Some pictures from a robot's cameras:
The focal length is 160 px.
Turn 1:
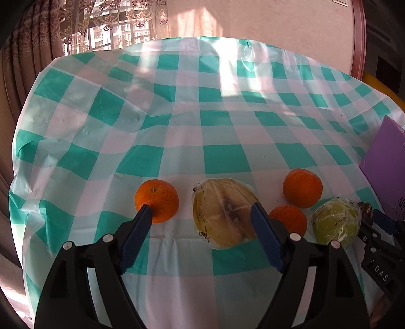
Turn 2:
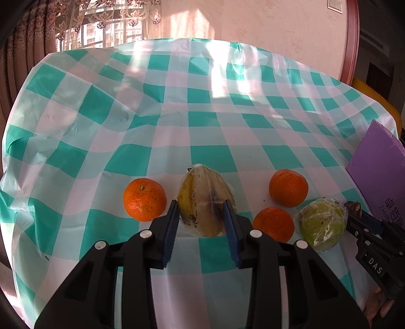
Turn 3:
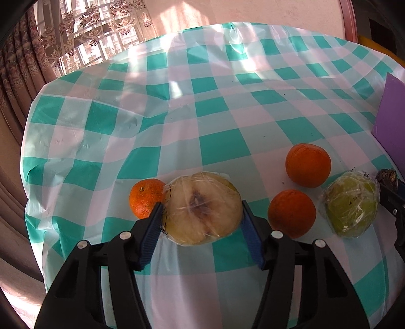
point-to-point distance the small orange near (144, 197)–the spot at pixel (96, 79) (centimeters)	31.1
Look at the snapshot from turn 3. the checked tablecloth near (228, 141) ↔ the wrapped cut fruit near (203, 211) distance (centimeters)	11.4
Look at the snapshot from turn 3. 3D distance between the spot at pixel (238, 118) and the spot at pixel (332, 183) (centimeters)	16.4
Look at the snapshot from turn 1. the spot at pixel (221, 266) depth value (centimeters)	11.0
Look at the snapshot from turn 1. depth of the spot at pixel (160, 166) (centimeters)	19.4
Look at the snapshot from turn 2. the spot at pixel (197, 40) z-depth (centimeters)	34.6
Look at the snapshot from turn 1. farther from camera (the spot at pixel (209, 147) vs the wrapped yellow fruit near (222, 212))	spot at pixel (209, 147)
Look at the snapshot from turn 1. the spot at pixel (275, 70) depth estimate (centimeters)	37.3
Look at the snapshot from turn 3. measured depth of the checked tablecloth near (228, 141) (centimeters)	19.6
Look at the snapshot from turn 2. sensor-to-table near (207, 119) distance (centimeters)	29.3
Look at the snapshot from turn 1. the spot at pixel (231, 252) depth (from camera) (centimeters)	11.9
